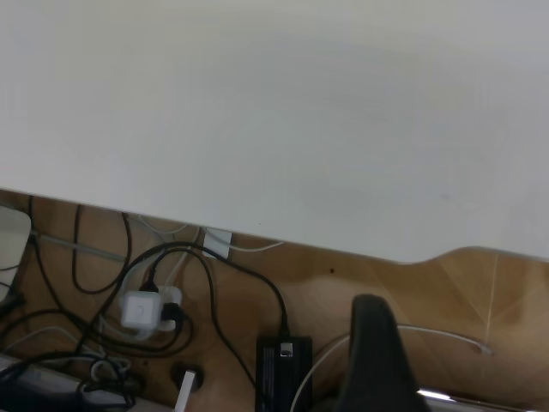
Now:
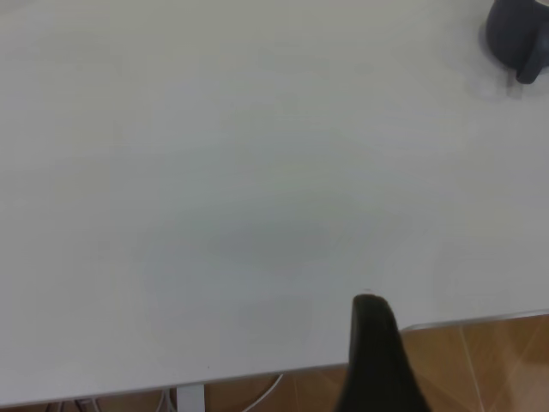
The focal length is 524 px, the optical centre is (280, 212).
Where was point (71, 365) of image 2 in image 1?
[127, 180]
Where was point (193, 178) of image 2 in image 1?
[290, 19]
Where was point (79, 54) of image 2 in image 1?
out of view
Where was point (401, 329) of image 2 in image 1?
[457, 246]
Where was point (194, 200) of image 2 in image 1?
[285, 45]
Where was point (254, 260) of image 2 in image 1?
[329, 131]
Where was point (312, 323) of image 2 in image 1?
[369, 213]
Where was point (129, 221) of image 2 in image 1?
[211, 48]
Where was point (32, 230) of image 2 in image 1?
[111, 28]
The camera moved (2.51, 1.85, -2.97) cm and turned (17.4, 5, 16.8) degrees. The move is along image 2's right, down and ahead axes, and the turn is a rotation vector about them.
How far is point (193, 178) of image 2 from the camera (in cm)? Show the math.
Same point in image 1: (290, 19)
Lens distortion: small
Corrected for the turn = (290, 19) rotated by (-17.4, -5, -16.8) degrees = (215, 195)
Shift in x = 215 - 193 = 22 px
Pixels from centre = 215 - 280 = -65 px
Depth = (focal length · move right - pixels from centre · move ahead) / shift = (524 · 2.51 - (-65) · (-2.97)) / 22 = (1315.24 - 193.05) / 22 = 1122.19 / 22 = 51.0 cm
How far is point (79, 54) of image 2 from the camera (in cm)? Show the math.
Same point in image 1: out of view, so can't triangulate
Estimated depth ≈ 58.6 cm
